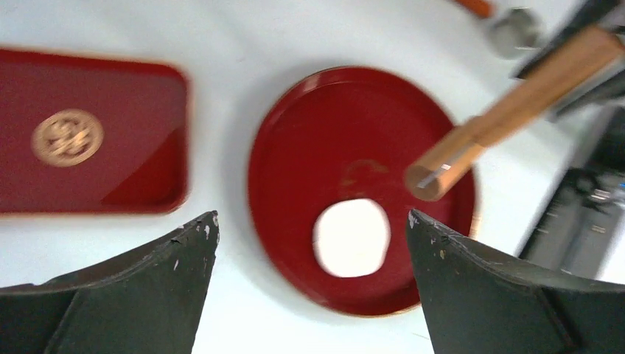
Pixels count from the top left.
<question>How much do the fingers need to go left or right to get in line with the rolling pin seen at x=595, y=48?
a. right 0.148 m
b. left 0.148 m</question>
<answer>a</answer>
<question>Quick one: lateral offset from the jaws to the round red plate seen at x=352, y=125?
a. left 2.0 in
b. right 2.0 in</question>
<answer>b</answer>
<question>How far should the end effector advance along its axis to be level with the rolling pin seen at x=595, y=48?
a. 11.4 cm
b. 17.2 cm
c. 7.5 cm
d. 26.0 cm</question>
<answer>c</answer>
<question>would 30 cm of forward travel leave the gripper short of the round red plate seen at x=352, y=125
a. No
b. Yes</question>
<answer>a</answer>
